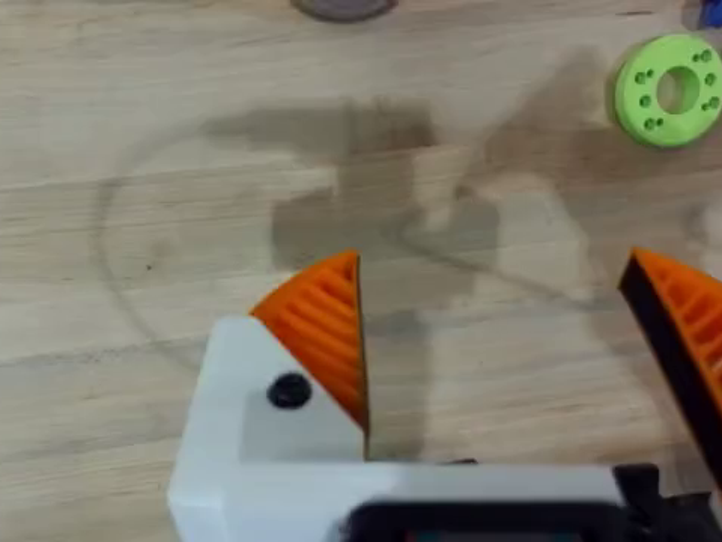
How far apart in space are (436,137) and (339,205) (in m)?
0.100

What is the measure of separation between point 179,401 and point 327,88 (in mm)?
294

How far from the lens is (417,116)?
458mm

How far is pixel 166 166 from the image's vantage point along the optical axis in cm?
44.3

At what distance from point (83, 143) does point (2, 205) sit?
0.082 m

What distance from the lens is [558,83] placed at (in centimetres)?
46.4

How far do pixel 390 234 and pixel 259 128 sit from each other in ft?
0.455

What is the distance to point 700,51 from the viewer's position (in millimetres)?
448

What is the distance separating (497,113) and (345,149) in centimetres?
13.2

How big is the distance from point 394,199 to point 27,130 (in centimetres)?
29.7

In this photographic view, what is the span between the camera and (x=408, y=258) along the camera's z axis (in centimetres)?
47.4

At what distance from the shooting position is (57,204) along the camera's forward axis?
1.440ft

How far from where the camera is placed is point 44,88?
1.400 ft

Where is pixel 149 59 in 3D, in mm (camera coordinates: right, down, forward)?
(-166, -166, 432)

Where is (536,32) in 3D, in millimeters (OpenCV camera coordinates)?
(146, -198, 458)

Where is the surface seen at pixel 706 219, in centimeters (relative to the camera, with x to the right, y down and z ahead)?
(30.7, -4.6, 48.9)

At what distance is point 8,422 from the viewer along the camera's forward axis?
45.9 cm

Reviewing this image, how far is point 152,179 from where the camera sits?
44.5 centimetres
